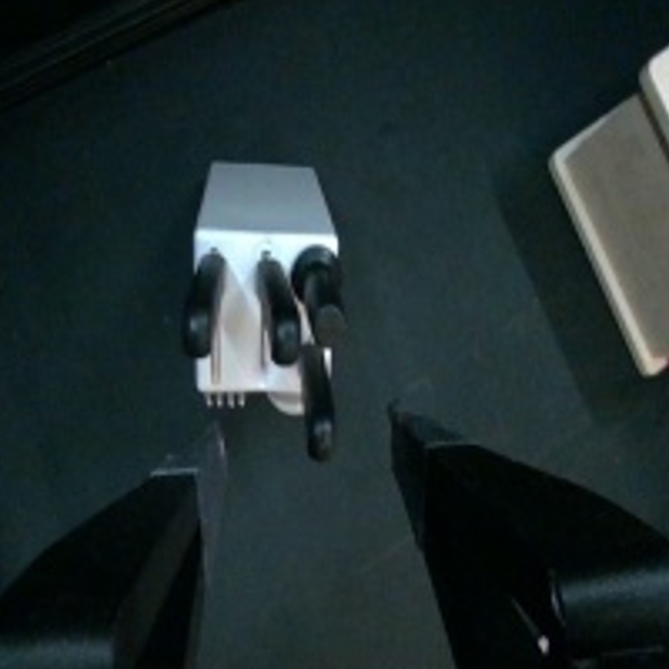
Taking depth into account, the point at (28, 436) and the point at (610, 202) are 44 centimetres apart.
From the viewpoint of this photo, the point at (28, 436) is 36 centimetres away.
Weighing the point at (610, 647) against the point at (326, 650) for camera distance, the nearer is the point at (610, 647).
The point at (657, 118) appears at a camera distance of 31 centimetres.
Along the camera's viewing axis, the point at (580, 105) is 44 centimetres out.
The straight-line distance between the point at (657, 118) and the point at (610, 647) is 30 centimetres.
